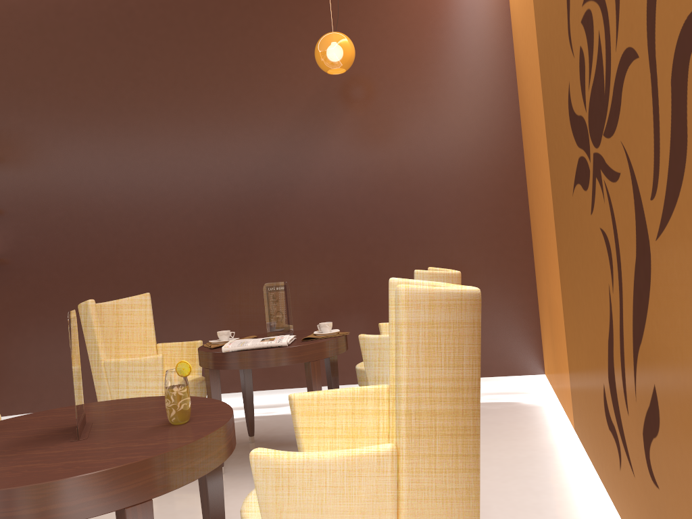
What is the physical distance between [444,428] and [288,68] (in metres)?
4.23

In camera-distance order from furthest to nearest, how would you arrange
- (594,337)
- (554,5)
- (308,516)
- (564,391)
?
(564,391), (554,5), (594,337), (308,516)

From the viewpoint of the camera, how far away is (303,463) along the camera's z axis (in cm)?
127

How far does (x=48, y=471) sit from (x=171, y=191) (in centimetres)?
399

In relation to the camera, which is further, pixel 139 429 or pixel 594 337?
pixel 594 337

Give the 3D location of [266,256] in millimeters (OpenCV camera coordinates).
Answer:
(-666, -26, 5026)

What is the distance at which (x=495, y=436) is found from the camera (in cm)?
350

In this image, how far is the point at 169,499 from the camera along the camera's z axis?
9.73 ft

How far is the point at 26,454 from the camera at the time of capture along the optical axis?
4.82 feet

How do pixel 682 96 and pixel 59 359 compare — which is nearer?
pixel 682 96

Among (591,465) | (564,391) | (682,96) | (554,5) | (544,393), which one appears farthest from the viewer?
(544,393)

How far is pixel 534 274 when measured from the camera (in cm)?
465

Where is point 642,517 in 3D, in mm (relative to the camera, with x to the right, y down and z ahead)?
(873, 761, 1765)

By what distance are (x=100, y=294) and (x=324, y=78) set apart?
8.55ft

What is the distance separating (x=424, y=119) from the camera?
482cm

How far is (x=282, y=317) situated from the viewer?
3.56 m

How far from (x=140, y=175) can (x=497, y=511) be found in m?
3.94

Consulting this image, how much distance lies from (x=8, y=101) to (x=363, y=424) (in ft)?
15.1

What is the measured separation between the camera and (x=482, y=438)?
137 inches

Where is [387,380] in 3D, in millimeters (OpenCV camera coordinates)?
(230, 668, 3319)

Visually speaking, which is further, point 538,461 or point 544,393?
point 544,393

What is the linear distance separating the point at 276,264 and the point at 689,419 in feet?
13.1

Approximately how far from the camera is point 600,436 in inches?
93.0
